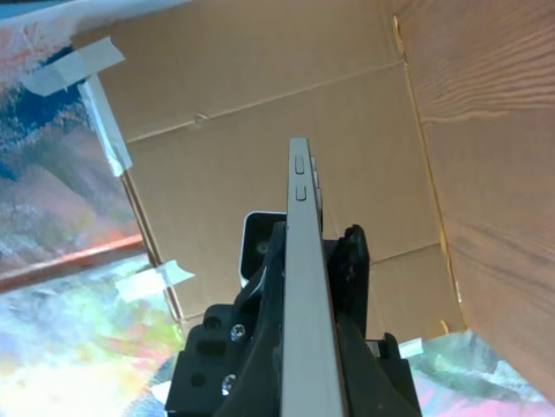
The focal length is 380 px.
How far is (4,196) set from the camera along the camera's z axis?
0.776 metres

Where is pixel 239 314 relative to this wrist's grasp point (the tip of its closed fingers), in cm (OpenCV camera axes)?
(-2.1, 0.9, 6.1)

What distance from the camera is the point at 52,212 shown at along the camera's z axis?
2.557 feet

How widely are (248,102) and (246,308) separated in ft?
2.067

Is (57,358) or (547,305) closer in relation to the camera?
(547,305)

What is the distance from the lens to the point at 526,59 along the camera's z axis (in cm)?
39.6

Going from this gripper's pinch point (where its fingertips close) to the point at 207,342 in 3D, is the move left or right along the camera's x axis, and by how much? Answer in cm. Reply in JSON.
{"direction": "left", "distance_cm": 3.6}

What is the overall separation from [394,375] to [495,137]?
1.480ft

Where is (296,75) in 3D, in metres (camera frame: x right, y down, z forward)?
(0.038, -0.255, 0.719)

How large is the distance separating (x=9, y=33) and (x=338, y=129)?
2.105ft

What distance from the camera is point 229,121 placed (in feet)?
2.420

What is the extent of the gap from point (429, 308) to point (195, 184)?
1.890 ft

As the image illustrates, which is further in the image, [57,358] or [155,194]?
[57,358]

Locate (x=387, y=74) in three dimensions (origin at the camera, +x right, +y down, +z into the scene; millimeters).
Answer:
(216, -260, 716)

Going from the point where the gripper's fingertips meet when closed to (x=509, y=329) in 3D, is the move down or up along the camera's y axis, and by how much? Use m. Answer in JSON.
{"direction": "down", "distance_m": 0.172}

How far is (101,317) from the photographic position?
0.818 meters

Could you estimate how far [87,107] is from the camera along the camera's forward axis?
0.741 m

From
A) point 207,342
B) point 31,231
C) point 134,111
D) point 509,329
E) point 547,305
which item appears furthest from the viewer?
point 31,231

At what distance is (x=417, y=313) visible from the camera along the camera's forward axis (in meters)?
0.826

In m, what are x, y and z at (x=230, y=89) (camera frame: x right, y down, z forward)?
(-0.089, -0.228, 0.726)

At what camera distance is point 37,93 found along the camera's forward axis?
739 millimetres

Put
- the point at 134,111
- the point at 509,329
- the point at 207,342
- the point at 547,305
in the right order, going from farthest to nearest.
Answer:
the point at 134,111 → the point at 509,329 → the point at 547,305 → the point at 207,342

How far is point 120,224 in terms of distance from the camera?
78.2cm

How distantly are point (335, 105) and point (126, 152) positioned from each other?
0.421m

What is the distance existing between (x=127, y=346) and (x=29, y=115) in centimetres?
51.1

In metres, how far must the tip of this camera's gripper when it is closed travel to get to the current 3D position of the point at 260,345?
0.019
